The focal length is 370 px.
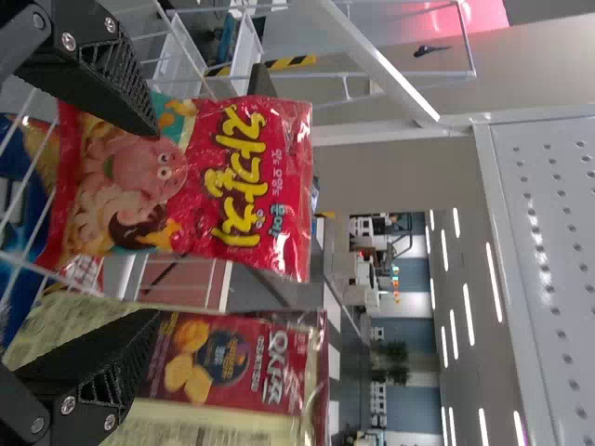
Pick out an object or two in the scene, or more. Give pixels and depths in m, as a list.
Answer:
- maroon-and-cream bag (233, 362): 0.255 m
- red bag (209, 177): 0.300 m

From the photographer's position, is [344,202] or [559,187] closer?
[559,187]

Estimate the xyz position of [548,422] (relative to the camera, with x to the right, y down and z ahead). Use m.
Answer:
(0.156, 0.128, 0.230)

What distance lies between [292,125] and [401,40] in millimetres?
1967

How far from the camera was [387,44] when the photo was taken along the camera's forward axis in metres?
2.031

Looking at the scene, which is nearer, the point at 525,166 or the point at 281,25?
the point at 525,166

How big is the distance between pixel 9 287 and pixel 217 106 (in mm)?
220

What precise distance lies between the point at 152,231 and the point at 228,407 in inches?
5.54

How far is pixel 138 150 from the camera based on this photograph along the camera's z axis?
28.7 cm

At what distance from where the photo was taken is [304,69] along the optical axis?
2142 millimetres

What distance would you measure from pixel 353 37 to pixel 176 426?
0.973 feet

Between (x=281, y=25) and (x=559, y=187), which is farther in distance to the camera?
(x=281, y=25)

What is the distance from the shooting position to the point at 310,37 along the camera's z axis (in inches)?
88.21

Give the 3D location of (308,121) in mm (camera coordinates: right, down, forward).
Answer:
(7, -102, 373)

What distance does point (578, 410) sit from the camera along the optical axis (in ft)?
0.753

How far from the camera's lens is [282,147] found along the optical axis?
0.342 meters

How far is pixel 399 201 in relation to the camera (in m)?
2.420

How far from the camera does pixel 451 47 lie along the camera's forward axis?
1.855 metres
